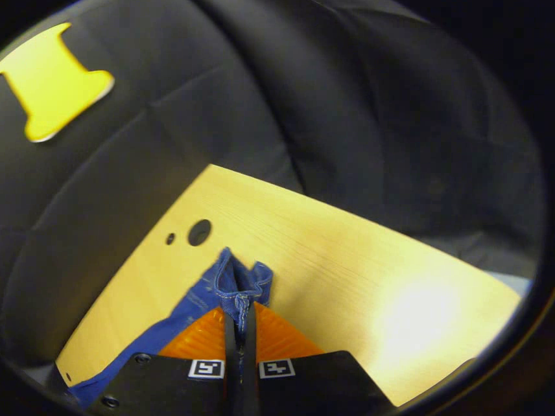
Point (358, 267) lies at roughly 0.209 meters from the camera.
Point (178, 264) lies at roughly 0.295 meters from the camera.
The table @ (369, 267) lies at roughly 0.204 meters from the camera.
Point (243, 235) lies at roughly 0.290 meters from the camera.
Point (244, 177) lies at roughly 0.380 meters from the camera.
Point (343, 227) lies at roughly 0.248 meters from the camera.
